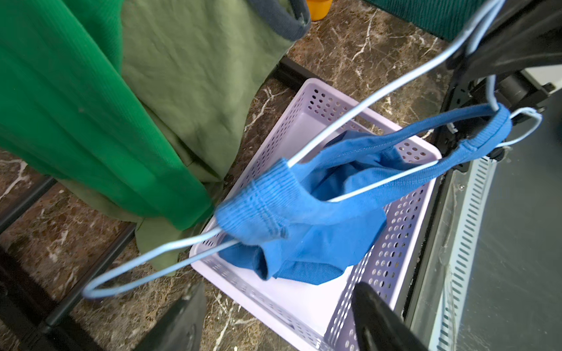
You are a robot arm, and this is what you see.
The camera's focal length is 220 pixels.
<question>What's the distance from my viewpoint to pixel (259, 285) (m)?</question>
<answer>0.356 metres.</answer>
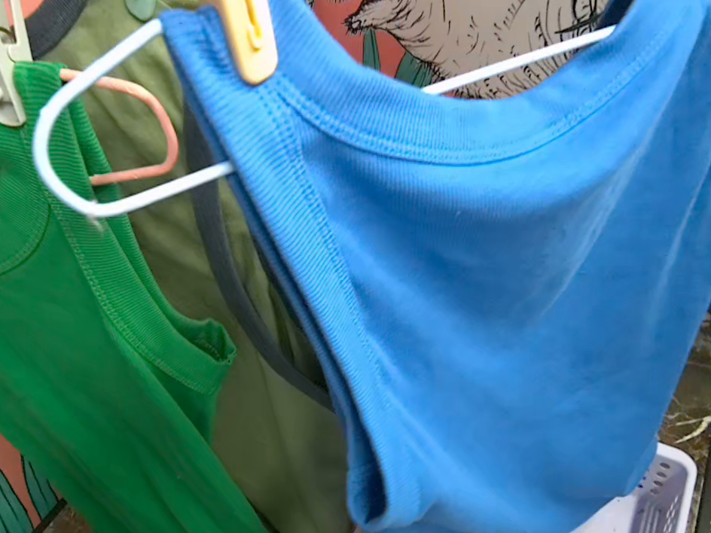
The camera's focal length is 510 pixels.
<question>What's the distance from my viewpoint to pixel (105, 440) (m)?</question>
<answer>0.367 metres.</answer>
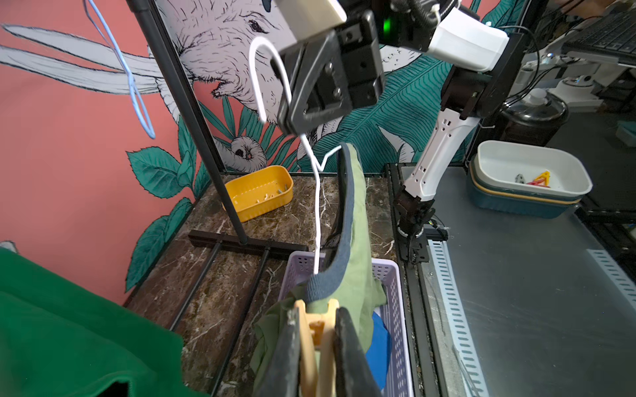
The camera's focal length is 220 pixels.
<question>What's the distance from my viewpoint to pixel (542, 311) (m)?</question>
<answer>0.483 metres.</answer>
